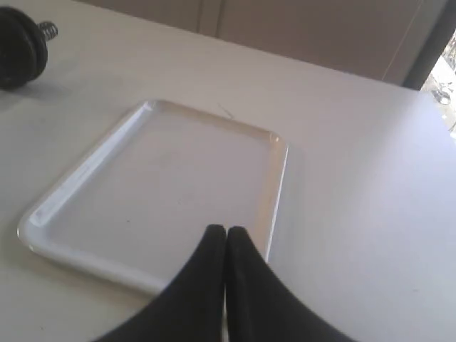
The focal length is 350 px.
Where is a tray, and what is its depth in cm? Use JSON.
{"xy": [178, 169], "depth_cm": 39.5}
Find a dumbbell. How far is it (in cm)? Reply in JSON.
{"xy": [24, 38], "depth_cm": 42.4}
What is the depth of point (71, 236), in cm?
30.2
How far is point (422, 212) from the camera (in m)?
0.404
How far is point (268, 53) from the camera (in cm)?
72.7
